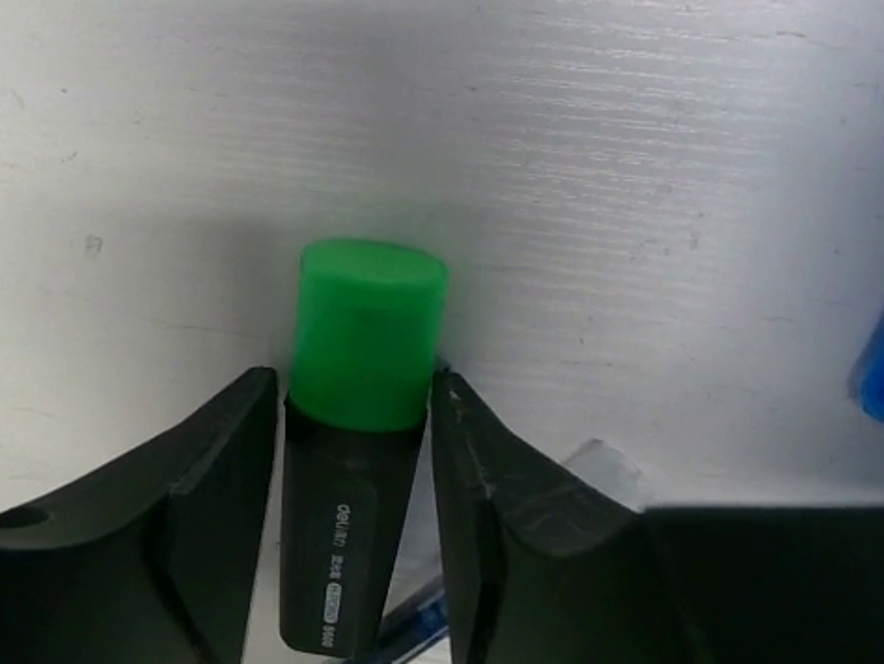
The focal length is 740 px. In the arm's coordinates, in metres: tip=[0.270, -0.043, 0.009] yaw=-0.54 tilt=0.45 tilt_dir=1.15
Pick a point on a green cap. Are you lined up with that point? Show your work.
Green cap: pixel (368, 318)
Spot straight below the gripper: (351, 386)
Offset right in the image ~ 0.004 m
Offset up in the image ~ 0.024 m
Image right, in the arm's axes = (cos(yaw), sin(yaw)) = (cos(-0.54), sin(-0.54)) = (0.858, -0.514)
Image up, in the arm's axes = (-sin(yaw), cos(yaw)) = (0.514, 0.858)
Move = offset right * image right + offset up * image up = 0.004 * (0.858, -0.514) + 0.024 * (0.514, 0.858) = (0.016, 0.019) m
Target = tip + move = (0.270, -0.043) + (0.016, 0.019) = (0.286, -0.024) m
Length of the move = sqrt(0.016**2 + 0.019**2) = 0.025 m
Lined up (within 0.02 m)? 0.025 >= 0.02, so no
